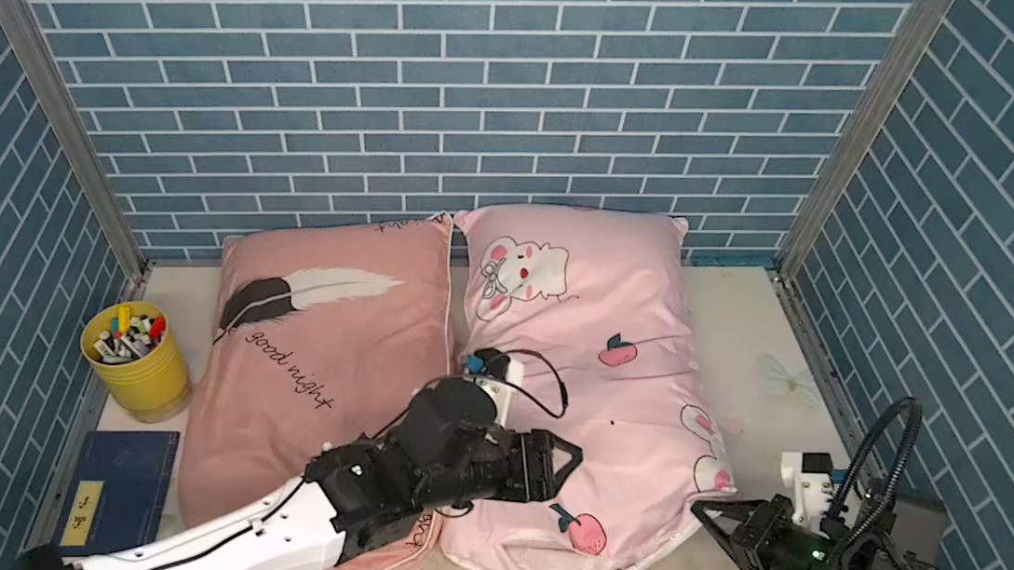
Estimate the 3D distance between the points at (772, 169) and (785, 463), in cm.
59.5
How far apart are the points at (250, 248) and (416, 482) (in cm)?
72.8
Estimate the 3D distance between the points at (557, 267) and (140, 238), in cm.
74.2
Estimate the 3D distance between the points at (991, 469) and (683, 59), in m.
0.652
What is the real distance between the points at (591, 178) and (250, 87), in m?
0.553
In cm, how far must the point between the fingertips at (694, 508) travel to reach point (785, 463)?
10.6
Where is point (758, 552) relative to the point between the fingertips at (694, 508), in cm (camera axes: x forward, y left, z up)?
-10.6, -2.1, -1.4
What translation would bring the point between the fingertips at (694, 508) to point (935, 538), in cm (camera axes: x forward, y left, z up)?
-18.8, -12.9, 2.5
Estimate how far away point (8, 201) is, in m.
0.912
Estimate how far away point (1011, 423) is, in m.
0.789
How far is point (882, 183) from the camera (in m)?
1.018
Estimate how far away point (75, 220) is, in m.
1.086
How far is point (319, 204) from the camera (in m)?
1.173
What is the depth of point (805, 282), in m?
1.229
